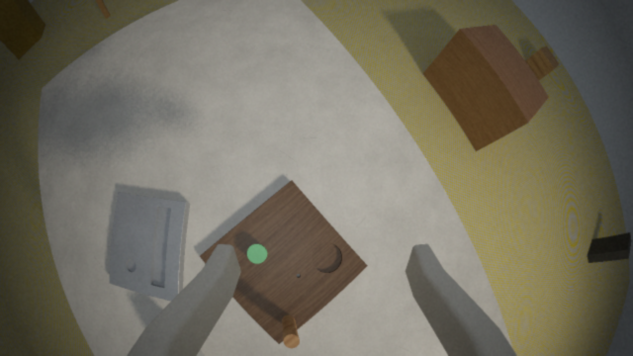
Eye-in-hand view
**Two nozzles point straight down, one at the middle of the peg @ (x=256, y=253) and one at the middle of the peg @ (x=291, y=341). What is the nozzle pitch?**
3.0 inches

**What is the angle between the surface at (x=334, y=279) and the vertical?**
90 degrees

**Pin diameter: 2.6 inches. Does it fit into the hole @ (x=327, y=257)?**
No

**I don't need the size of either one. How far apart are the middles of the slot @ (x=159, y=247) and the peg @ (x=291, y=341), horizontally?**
5.9 inches

